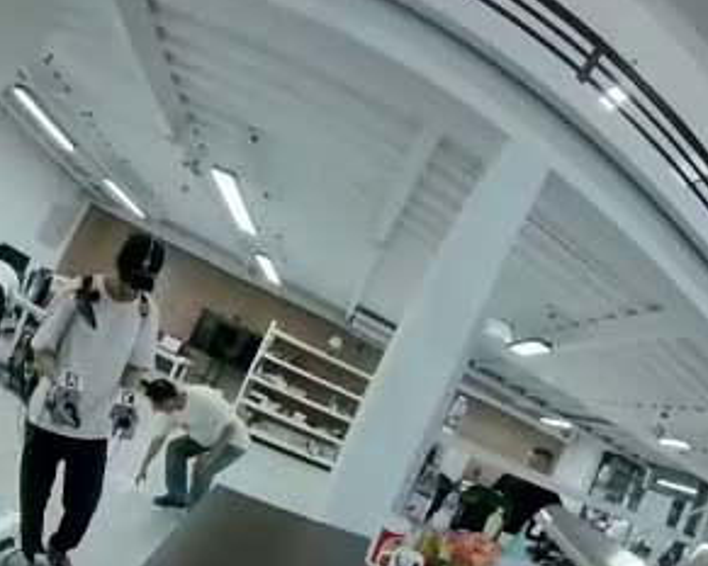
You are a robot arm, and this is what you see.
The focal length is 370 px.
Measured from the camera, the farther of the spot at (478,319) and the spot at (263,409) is the spot at (263,409).
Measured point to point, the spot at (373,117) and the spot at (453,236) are 1.17 m apart.
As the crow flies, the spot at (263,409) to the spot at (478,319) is 4.38 m.
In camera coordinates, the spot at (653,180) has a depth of 1.35 m.
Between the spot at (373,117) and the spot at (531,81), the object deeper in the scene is the spot at (373,117).
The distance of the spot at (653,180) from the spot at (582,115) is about 0.44 m.
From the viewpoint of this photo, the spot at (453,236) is 1.33 m away.
